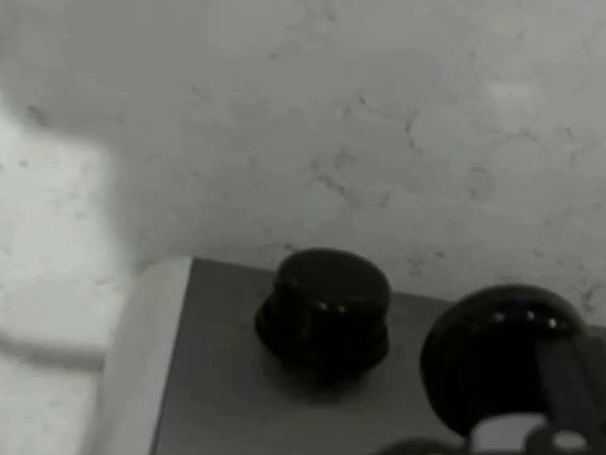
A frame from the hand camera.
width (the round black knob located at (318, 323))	2.9 centimetres
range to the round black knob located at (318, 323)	20.4 centimetres
